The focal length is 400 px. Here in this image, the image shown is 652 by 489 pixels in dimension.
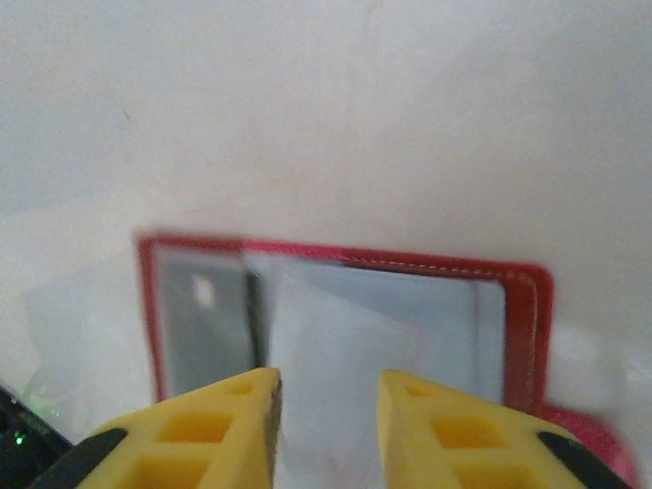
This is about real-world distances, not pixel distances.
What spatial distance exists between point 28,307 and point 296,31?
11.73 inches

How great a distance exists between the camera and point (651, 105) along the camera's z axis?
80 millimetres

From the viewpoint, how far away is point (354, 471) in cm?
16.5

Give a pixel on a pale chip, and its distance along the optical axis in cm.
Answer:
(204, 289), 17.5 cm

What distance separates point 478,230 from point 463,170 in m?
0.02

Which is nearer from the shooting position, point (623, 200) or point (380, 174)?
point (623, 200)

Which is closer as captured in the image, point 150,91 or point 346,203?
point 346,203

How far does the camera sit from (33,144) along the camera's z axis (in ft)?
0.69

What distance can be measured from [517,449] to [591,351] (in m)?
0.06

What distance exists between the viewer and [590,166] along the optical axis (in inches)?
3.49

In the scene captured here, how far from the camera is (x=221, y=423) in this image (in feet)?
0.24

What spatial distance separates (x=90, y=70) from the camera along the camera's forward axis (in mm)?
166

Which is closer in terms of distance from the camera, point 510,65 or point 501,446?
point 501,446

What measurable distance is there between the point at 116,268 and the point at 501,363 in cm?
18.6

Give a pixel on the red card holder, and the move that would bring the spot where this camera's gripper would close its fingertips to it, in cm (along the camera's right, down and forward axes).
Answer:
[525, 325], offset (5.3, -1.2, 1.4)

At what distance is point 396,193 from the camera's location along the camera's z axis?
0.11 meters

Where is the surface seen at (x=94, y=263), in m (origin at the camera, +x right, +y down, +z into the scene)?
(-0.126, 0.010, 0.218)

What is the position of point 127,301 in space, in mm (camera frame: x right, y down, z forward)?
(-105, 30, 213)

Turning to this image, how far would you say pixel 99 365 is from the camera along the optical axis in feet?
0.86
